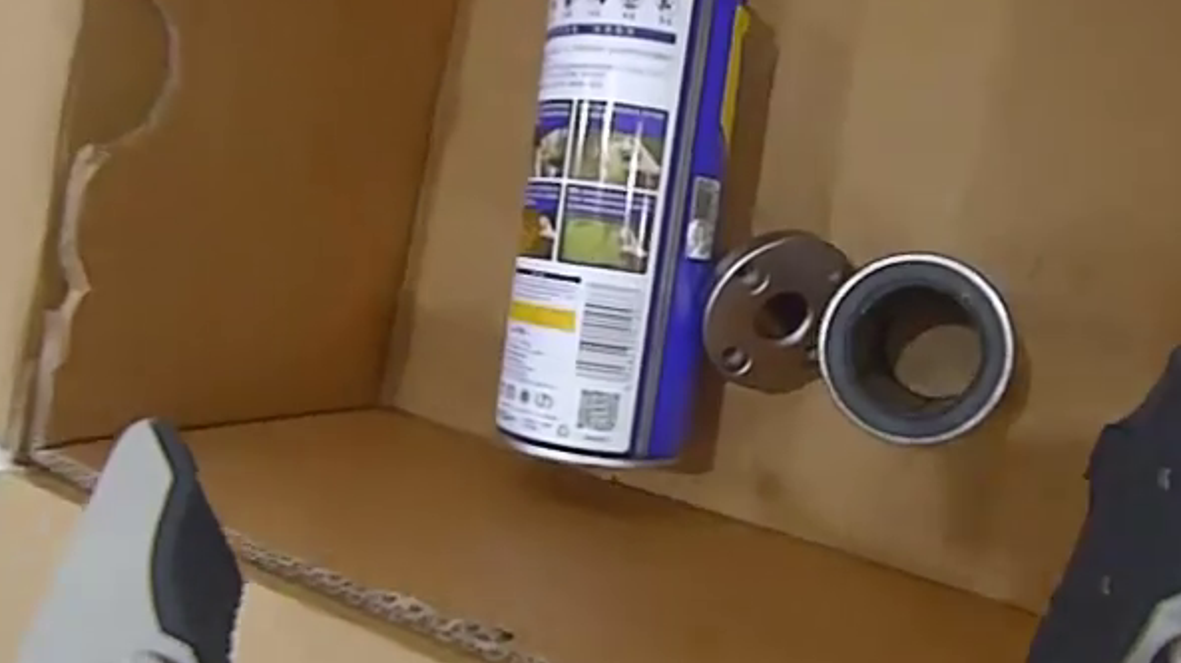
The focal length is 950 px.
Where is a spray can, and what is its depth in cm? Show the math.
Position in the image: (644, 32)
Opposite edges: (533, 144), (725, 168)
Size in pixels = sqrt((725 - 533)**2 + (168 - 144)**2) = 193 px
Physical size ~ 5.9 cm
Depth = focal length * physical size / size in pixels = 950 * 5.9 / 193 = 29.0 cm
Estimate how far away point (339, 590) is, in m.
0.22
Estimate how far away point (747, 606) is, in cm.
26.5
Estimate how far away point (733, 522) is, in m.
0.34
